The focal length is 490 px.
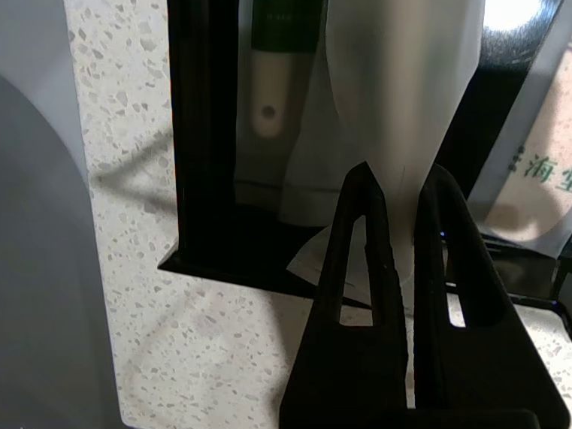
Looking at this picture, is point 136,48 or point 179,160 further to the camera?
point 136,48

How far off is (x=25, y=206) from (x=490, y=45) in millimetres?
998

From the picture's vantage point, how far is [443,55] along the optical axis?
0.107 metres

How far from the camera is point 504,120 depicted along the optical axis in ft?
0.486

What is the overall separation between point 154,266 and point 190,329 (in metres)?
0.038

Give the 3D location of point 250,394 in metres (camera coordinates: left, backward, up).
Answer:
(0.017, -0.262, -0.093)

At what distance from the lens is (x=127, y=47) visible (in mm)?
185

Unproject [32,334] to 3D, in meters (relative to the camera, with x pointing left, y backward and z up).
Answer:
(0.526, -1.142, -0.254)

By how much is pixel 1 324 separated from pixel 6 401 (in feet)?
0.683

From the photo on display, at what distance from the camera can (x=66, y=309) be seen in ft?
3.590

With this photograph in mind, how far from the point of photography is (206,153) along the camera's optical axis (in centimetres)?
15.6

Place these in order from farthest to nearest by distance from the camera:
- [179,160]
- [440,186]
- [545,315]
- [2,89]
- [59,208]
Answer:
1. [59,208]
2. [2,89]
3. [545,315]
4. [179,160]
5. [440,186]

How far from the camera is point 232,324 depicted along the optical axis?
0.240m

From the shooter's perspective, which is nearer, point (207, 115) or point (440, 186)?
point (440, 186)

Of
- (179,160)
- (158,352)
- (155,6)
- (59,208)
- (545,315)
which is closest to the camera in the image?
(179,160)

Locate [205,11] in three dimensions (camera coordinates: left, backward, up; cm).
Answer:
(2.1, -13.5, 5.4)

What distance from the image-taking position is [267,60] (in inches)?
5.95

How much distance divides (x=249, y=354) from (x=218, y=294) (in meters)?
0.037

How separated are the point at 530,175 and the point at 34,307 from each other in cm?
114.3

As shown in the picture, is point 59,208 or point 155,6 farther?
point 59,208

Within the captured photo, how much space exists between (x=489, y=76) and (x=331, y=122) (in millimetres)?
51

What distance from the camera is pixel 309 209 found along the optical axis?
16.9cm

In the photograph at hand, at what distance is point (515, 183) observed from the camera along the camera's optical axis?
155 millimetres
